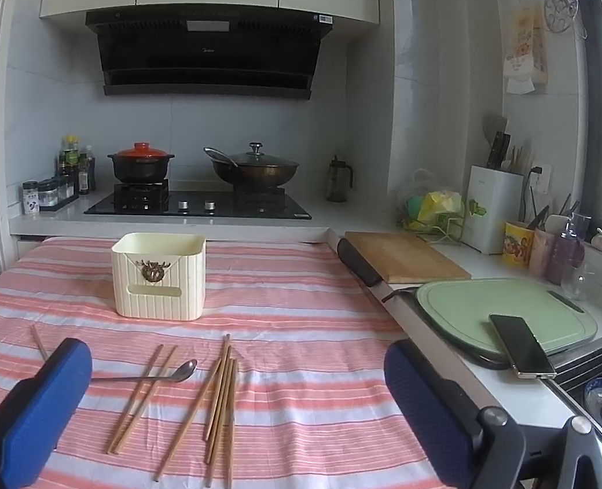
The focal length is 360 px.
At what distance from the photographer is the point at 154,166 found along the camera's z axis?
46.03 inches

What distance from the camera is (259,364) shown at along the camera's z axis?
1.669ft

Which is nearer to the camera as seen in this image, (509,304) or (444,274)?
(509,304)

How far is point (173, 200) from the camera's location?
1.258 metres

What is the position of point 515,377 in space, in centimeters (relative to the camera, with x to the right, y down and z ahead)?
(31.1, 18.4, 41.2)

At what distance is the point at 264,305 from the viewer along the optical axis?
0.687 metres

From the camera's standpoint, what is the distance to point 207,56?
1.226 meters

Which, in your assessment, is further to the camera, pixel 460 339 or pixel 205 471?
pixel 460 339

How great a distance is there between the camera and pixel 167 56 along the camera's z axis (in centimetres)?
118.4

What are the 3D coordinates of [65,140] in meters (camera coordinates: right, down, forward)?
(-0.987, -0.447, 1.226)

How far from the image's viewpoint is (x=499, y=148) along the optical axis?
3.011 feet

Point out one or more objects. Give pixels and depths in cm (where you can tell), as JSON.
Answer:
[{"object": "phone", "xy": [523, 347], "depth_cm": 44.6}, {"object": "wooden board", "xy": [407, 263], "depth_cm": 78.0}, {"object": "green cutting board", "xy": [503, 308]}, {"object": "box", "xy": [157, 275], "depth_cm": 56.1}]

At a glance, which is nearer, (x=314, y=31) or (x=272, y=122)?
(x=314, y=31)

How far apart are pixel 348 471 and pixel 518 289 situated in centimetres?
58.7

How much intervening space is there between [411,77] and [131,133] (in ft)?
3.866

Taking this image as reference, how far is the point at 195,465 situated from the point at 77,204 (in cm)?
113.1

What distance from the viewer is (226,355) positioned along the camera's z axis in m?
0.517

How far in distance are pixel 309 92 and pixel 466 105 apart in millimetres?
689
